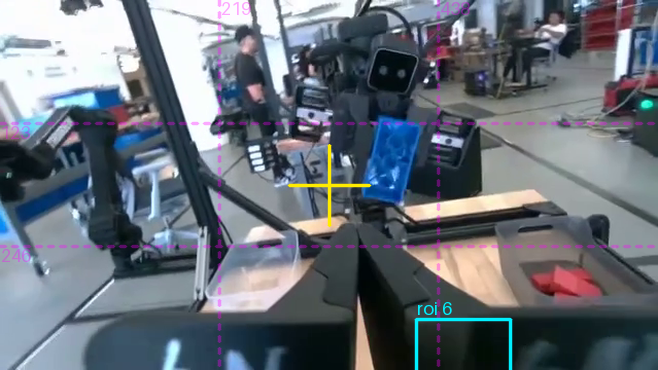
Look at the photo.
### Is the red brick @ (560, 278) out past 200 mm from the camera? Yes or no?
Yes

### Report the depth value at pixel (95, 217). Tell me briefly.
About 723 mm.

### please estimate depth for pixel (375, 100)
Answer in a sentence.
I'd estimate 349 mm.

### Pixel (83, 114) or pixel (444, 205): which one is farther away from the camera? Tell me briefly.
Probably pixel (444, 205).

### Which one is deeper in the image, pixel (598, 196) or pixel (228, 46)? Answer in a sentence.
Pixel (228, 46), it's more distant.

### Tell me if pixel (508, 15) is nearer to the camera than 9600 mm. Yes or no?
Yes

